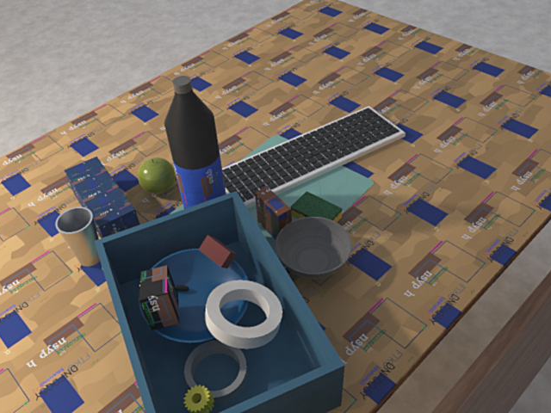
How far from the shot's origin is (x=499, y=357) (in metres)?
0.660

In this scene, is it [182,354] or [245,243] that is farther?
[245,243]

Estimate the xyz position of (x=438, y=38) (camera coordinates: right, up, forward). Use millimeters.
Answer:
(460, 476, 1550)

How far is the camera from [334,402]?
2.574 feet

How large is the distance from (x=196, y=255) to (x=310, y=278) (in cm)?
20.0

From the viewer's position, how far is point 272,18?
5.560ft

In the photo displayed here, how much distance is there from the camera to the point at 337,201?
110.5cm

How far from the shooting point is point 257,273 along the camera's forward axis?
979 mm

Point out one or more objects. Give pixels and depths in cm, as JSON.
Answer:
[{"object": "block", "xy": [217, 251], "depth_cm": 88.5}, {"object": "sponge", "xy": [315, 207], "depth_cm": 106.0}]

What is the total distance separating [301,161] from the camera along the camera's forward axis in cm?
117.6

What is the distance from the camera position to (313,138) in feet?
4.032

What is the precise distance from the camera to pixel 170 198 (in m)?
1.137

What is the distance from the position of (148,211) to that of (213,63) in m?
0.590

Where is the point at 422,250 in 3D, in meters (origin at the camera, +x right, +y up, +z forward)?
(0.269, -0.082, 1.006)

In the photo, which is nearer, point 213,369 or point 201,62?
point 213,369

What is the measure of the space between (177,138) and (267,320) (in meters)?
0.345

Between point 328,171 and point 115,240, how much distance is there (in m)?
0.488
